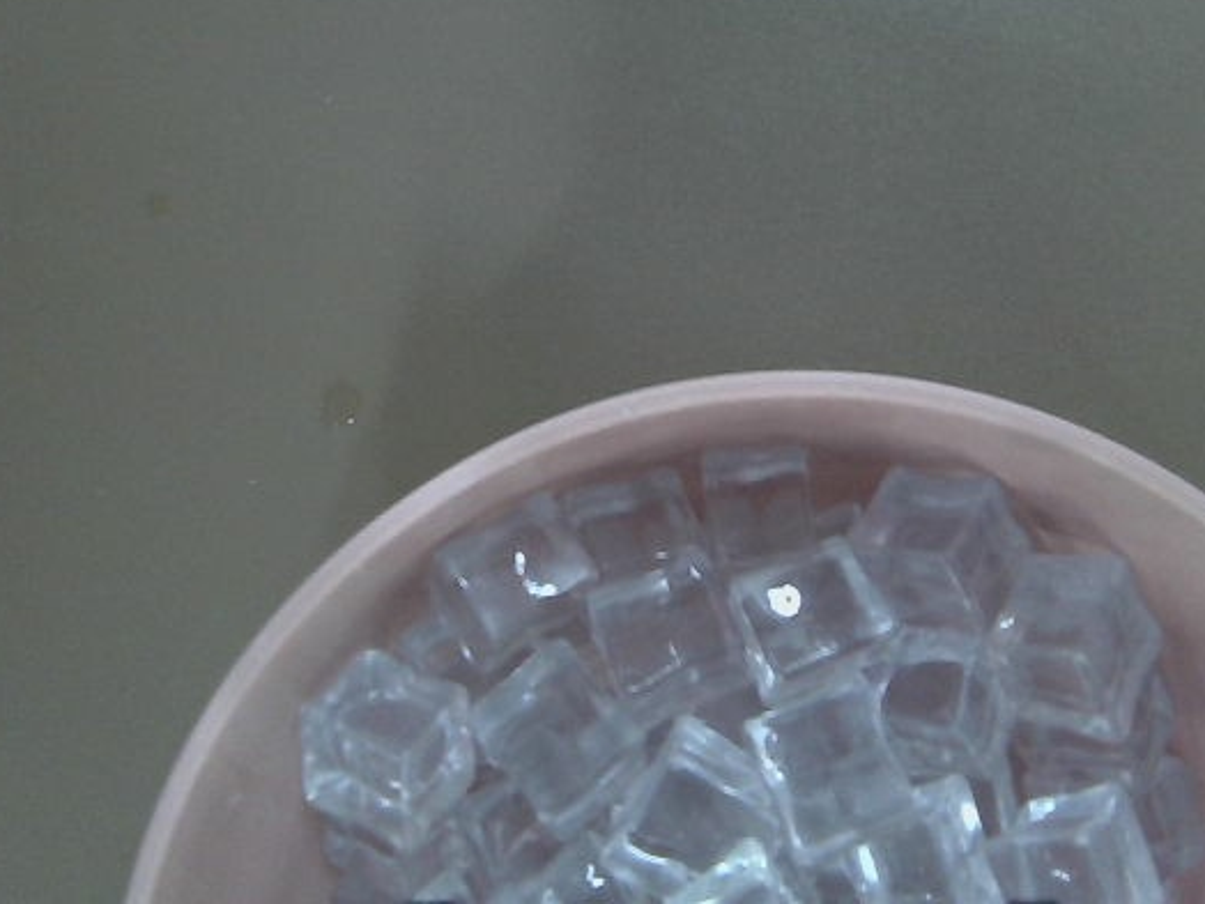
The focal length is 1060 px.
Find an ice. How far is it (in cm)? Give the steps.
Position in the image: (385, 737)
Opposite edges: (302, 715), (467, 786)
Size in the image = √((467 - 302)² + (786 - 715)²) = 180 px
Real size ≈ 3.2 cm
Depth = focal length × real size / size in the image = 1060 × 3.2 / 180 = 18.8 cm
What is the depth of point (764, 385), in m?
0.158
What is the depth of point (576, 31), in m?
0.257
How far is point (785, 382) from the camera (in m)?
0.158
